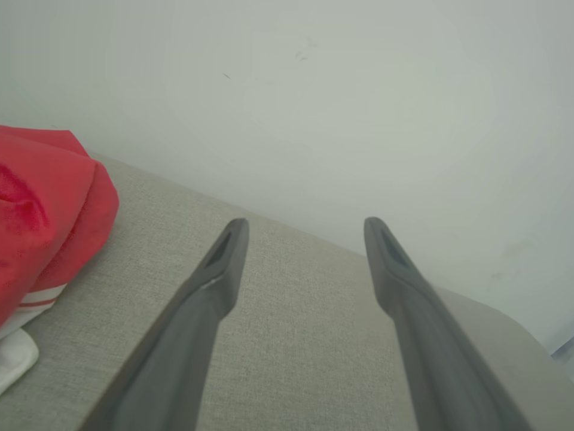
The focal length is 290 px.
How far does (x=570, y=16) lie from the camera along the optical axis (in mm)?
485

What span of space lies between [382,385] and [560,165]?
2.353 feet

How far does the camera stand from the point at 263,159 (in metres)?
0.61

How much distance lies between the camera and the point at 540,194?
66.3 centimetres

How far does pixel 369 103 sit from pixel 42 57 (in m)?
0.59

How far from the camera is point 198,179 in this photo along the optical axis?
62.9cm

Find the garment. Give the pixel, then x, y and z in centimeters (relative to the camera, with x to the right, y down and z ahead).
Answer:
[12, 227], at (-16.0, 0.7, 18.0)

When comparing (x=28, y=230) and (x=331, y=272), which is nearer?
(x=28, y=230)

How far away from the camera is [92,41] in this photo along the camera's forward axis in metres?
0.51

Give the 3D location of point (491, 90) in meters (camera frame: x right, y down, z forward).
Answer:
(0.420, -0.257, 0.552)

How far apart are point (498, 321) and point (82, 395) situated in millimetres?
661

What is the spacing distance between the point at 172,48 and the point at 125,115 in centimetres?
15.4

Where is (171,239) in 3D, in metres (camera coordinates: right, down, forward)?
(-0.129, 0.026, 0.345)

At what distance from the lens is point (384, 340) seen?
1.136 feet

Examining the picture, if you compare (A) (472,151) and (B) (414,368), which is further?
(A) (472,151)

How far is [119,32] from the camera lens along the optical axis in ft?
1.66

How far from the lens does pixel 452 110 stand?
569 mm

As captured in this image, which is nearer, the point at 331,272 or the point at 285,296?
the point at 285,296
